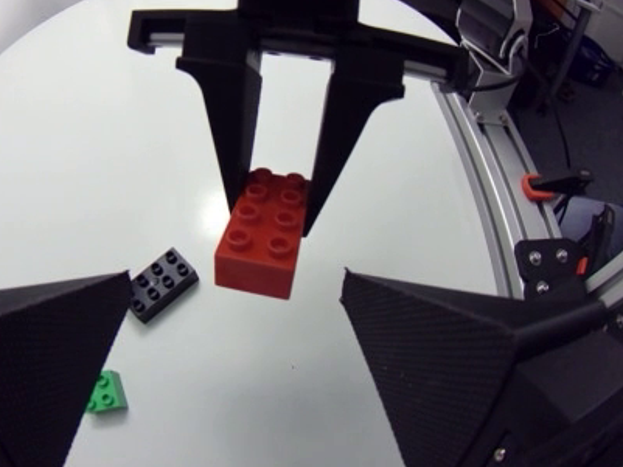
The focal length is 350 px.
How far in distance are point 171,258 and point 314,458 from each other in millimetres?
201

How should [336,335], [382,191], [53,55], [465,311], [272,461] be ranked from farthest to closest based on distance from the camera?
[53,55] → [382,191] → [336,335] → [272,461] → [465,311]

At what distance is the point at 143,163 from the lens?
349 mm

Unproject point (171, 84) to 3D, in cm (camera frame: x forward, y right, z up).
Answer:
(41.9, -18.4, 20.1)

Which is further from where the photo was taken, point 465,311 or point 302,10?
point 302,10

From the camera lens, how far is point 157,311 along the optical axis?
27.0cm

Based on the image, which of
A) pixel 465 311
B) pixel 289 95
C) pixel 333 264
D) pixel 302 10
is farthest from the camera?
pixel 289 95

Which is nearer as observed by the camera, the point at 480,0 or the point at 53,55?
the point at 480,0

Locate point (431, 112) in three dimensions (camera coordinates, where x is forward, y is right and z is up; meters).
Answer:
(0.426, 0.163, 0.150)

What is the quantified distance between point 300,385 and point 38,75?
62.3 centimetres

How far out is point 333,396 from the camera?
0.844 feet

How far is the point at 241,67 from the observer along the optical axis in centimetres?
12.8

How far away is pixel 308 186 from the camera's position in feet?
0.555

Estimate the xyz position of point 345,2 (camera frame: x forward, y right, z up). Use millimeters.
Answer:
(116, 18, 88)

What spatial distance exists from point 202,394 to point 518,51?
450 millimetres

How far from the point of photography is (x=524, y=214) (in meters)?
0.308

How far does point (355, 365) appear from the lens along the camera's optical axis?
0.271 meters

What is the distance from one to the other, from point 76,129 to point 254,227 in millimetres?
378

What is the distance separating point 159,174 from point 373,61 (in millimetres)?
284

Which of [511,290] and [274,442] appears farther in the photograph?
[511,290]

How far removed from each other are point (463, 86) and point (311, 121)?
10.69 inches

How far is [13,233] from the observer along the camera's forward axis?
287mm

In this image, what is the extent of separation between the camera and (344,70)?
131 mm
